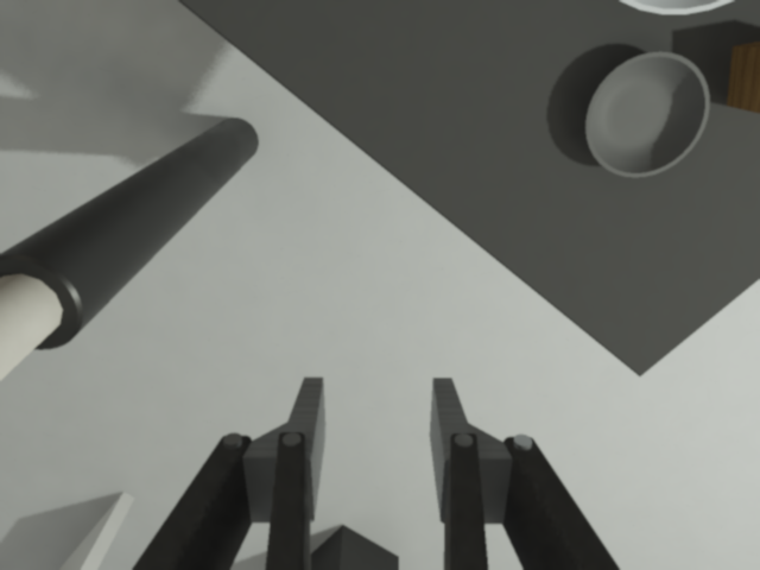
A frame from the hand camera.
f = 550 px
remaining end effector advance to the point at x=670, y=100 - 28.1 cm
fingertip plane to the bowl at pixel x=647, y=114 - 28.1 cm
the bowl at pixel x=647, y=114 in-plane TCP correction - right: 19.9 cm / up: 4.7 cm
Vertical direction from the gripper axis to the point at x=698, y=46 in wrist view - up
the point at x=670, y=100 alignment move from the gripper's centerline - right: 21.3 cm / up: 5.7 cm
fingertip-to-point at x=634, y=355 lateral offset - right: 23.2 cm
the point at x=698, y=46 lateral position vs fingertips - right: 22.7 cm
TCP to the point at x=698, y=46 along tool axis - 28.6 cm
